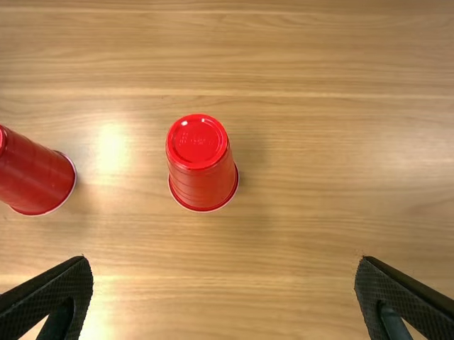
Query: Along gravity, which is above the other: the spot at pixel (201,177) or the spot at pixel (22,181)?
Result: It's the spot at pixel (201,177).
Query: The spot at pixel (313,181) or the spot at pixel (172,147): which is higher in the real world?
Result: The spot at pixel (172,147) is higher.
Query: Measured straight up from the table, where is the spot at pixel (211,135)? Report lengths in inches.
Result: It's 4.4 in up.
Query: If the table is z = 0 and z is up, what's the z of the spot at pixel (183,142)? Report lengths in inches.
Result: Its height is 4.4 in.
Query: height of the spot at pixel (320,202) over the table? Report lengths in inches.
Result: It's 0.0 in up.
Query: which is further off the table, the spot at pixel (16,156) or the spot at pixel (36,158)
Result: The spot at pixel (16,156) is higher.
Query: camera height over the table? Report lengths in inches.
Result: It's 14.2 in up.
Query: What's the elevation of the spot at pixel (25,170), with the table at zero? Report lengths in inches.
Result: Its height is 2.9 in.
